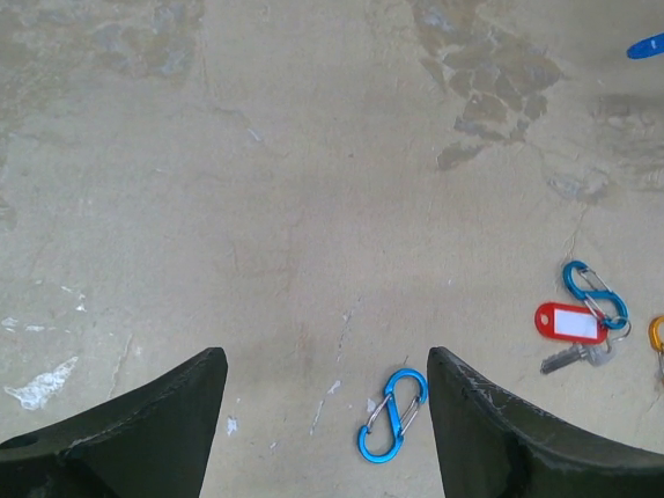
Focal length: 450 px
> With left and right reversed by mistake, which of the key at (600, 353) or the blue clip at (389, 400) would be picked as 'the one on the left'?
the key
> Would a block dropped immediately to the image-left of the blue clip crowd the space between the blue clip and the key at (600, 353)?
no
